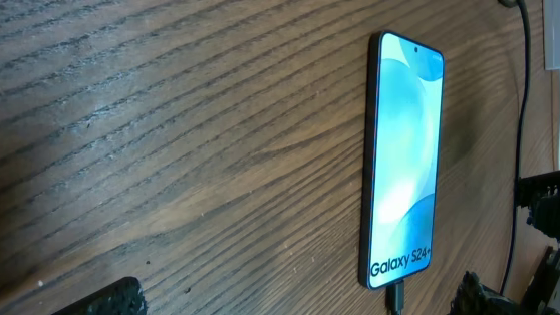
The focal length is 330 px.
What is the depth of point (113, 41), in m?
0.108
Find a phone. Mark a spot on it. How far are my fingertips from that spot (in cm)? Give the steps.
Where the fingertips would meet: at (301, 297), depth ≈ 9.5 cm
Phone: at (405, 70), depth ≈ 20.3 cm
Ahead = object depth - fingertip depth = 20.3 - 9.5 = 10.8 cm
Right of the fingertips ≈ 6.4 cm
Down from the fingertips ≈ -10.3 cm
Distance = √(ahead² + right² + down²) = √(10.8² + 6.4² + (-10.3)²) = 16.2 cm
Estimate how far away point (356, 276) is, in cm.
20.4
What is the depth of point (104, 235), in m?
0.111
